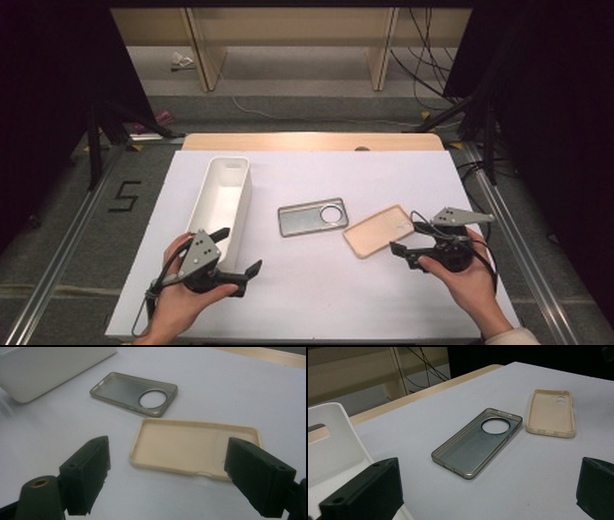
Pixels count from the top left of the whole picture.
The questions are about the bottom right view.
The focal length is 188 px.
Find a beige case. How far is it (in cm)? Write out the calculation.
Pixel: (551, 413)
Endpoints: (528, 410), (573, 415)
Apparent size = √((573 - 528)² + (415 - 410)²) = 45 px
Physical size ≈ 8.6 cm
Depth = focal length · physical size / apparent size = 188 · 8.6 / 45 = 35.9 cm
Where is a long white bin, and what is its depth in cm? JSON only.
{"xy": [321, 447], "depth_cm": 25.3}
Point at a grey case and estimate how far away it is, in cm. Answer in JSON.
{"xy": [477, 441], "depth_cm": 32.0}
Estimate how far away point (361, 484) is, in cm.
6.6
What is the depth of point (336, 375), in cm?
132.9
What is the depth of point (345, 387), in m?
1.403
